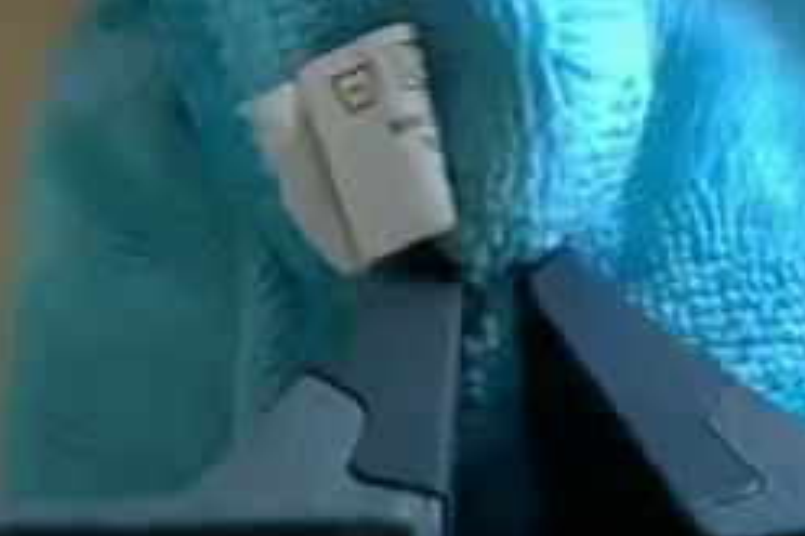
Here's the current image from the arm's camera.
Query: From the camera, how far is the white label tag at (368,147)? In millimetres, please. Tell me briefly.
Result: Looking through the camera, the white label tag at (368,147) is about 100 millimetres away.
Query: Compared to 36 millimetres, is the white label tag at (368,147) wider?
Result: no
Query: what is distance between the cloth at (488,232) and the white label tag at (368,147)
In millimetres, please. Tell me briefly.
Result: Straight-line distance, the cloth at (488,232) to the white label tag at (368,147): 14 millimetres.
